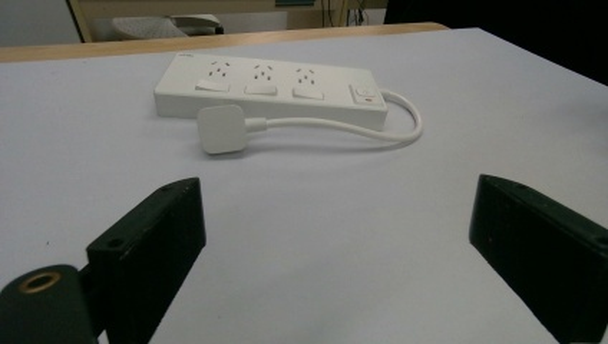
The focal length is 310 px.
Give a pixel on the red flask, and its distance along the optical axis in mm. red flask not visible
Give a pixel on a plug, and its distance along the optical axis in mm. [221, 128], 241 millimetres
